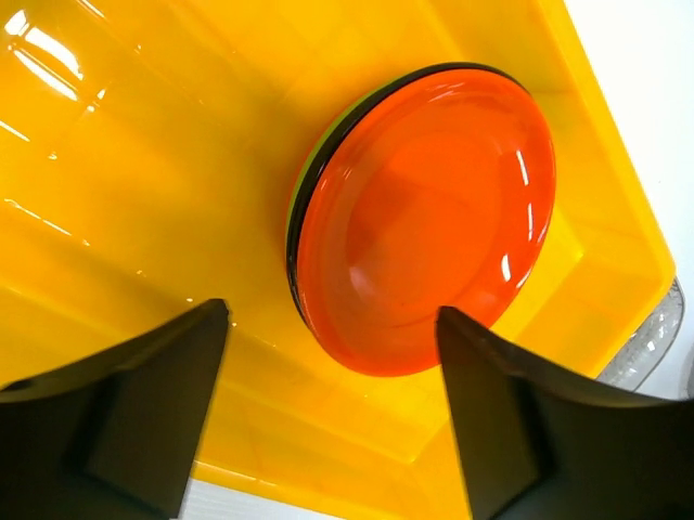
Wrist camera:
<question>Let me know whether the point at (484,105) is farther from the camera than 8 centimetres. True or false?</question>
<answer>true</answer>
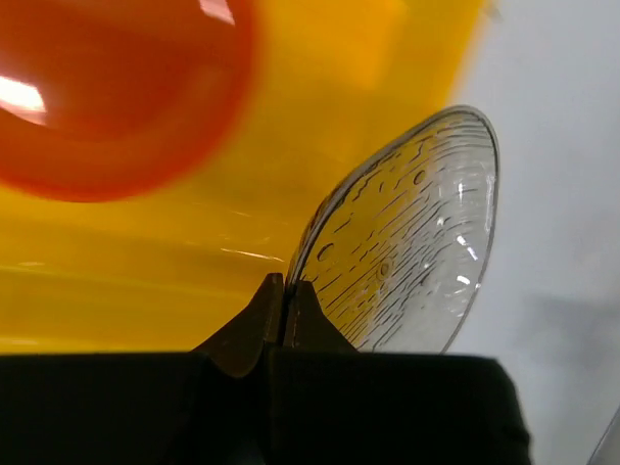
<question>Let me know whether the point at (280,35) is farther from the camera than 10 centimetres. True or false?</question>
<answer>true</answer>
